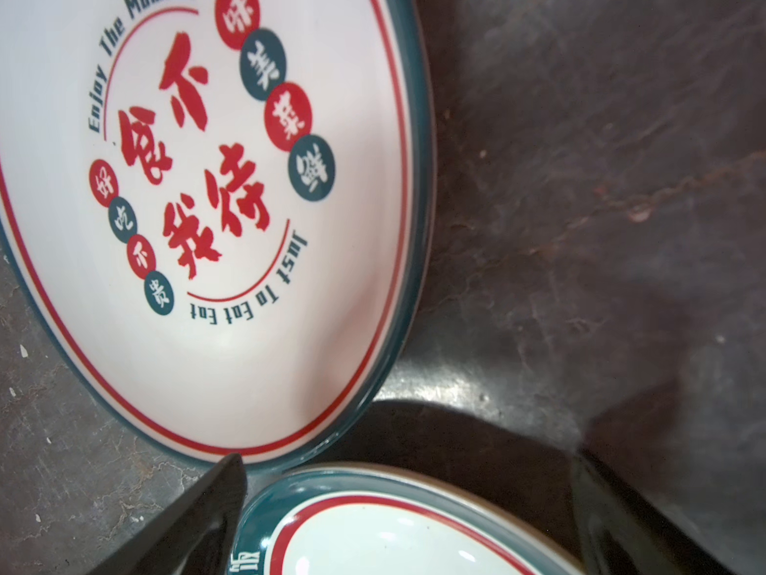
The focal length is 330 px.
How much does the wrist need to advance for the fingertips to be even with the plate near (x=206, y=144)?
Counting only the direction the gripper points, the plate near (x=206, y=144) is ahead of the jaw tips by 60 millimetres.
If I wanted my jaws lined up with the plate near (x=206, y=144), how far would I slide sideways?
The lateral shift required before the jaws line up with the plate near (x=206, y=144) is 69 millimetres left.
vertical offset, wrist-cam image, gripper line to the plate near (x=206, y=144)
The up/down move of the end effector in its own frame that lines it up with the plate near (x=206, y=144) is 79 millimetres up.
